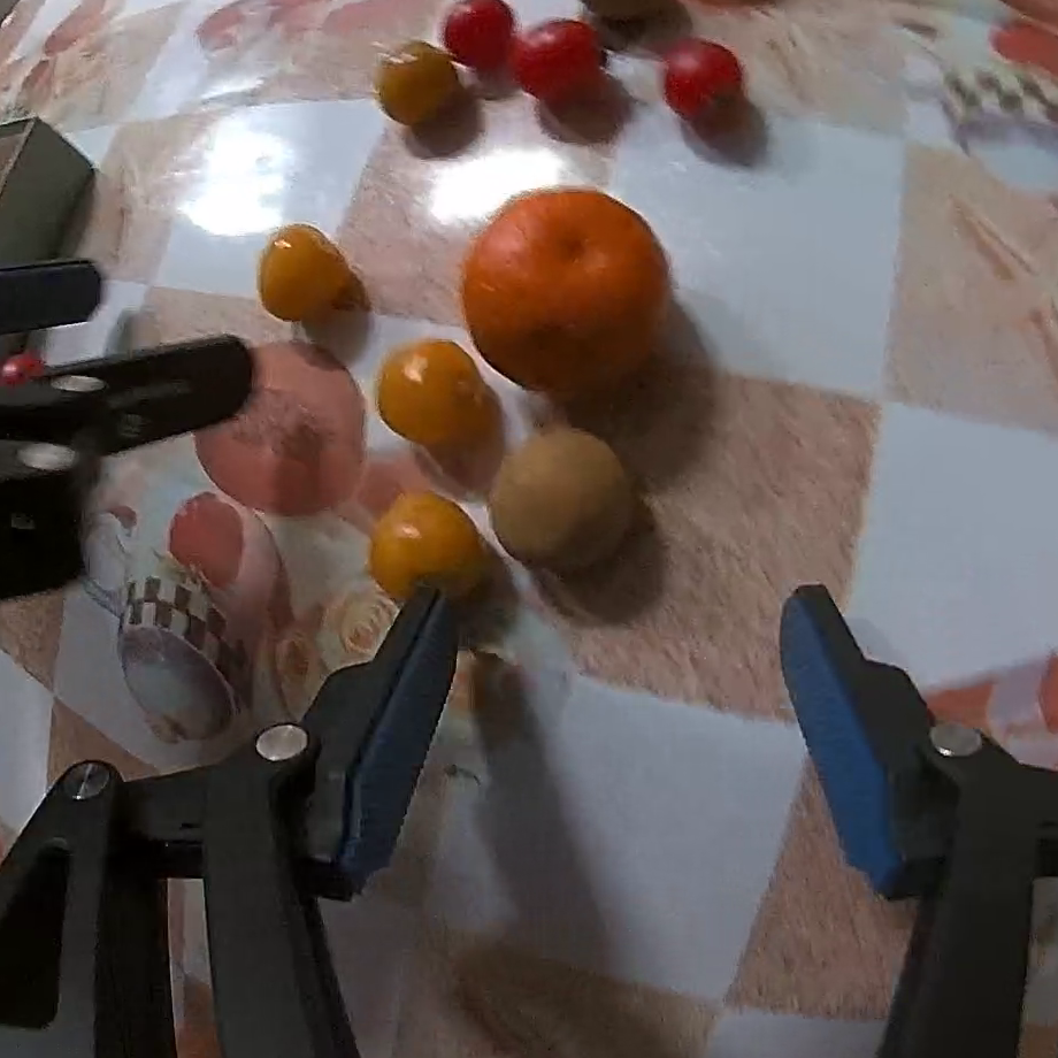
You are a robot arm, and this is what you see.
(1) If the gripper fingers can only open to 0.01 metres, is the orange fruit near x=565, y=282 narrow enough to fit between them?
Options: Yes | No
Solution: No
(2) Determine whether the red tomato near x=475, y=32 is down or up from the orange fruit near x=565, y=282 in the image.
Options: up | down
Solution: up
